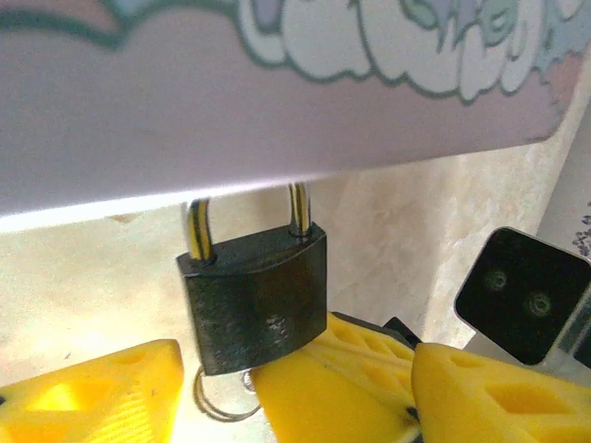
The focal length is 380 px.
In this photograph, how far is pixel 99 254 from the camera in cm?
10.2

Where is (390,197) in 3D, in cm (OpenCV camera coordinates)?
(5.1, -1.3, 20.5)

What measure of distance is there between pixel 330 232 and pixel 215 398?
8.5 centimetres

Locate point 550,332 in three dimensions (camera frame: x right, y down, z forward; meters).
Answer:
(0.087, 0.038, 0.130)

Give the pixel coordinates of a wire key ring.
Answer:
[218, 401]

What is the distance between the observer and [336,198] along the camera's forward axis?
0.560 ft

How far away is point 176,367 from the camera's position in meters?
0.090

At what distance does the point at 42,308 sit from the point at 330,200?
11.1 centimetres

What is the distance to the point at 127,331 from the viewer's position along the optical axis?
11.6cm

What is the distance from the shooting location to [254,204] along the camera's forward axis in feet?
0.448

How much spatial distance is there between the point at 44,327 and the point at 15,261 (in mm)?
20

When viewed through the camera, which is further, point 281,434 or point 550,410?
point 281,434

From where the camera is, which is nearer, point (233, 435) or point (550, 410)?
point (550, 410)

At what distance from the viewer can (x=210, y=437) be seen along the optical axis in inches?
6.24

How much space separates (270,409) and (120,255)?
0.190ft

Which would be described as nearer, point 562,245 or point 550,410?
point 550,410

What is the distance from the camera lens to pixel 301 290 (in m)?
0.089

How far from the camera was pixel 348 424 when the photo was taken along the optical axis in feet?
0.291

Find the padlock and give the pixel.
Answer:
(258,300)
